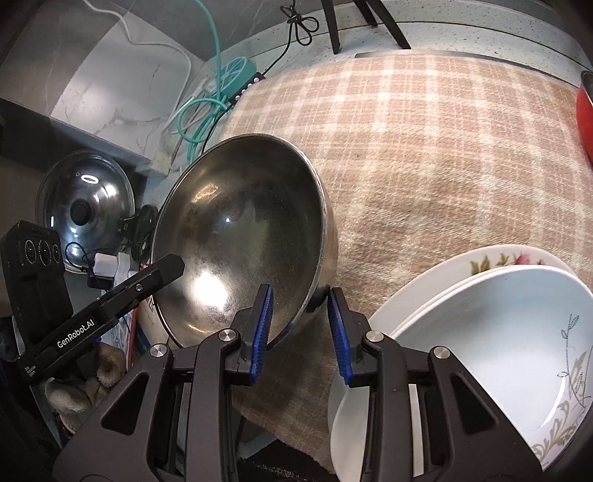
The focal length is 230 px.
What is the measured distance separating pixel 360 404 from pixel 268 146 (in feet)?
0.531

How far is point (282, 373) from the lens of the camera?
0.569ft

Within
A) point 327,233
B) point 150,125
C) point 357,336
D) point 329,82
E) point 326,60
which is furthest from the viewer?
point 150,125

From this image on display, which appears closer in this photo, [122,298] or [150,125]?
[122,298]

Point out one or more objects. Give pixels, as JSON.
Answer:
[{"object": "glass pot lid", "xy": [85, 200]}]

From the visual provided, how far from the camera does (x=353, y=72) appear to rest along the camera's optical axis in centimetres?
19.8

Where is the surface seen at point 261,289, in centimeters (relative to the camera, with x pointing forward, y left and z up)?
(11.2, 1.8, -2.8)

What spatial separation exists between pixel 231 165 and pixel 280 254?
7.3cm

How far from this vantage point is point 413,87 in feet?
0.522

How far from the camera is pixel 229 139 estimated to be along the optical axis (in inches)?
5.60

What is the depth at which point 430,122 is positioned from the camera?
14.7cm

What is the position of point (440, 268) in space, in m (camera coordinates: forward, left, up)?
(0.107, -0.079, -0.019)

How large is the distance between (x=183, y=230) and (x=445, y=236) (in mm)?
199

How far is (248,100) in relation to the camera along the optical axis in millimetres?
273

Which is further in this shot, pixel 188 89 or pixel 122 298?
pixel 188 89

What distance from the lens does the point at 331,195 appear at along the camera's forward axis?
18.1 cm

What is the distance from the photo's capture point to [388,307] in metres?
0.118

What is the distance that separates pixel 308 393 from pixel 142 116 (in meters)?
0.545
